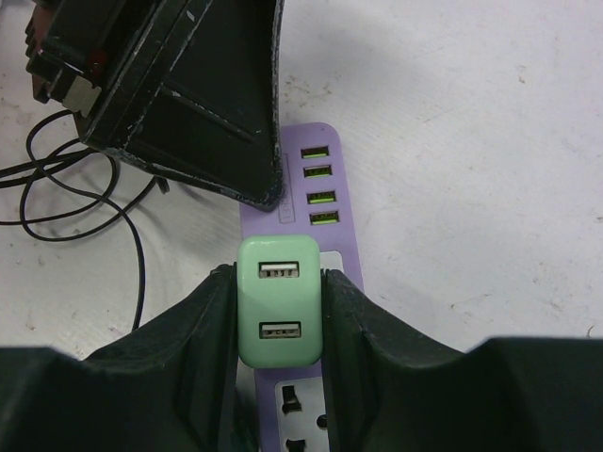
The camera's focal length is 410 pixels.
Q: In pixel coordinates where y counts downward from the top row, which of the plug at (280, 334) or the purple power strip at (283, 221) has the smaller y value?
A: the purple power strip
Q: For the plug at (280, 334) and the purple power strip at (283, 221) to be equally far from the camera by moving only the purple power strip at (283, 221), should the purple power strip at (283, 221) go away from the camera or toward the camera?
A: toward the camera
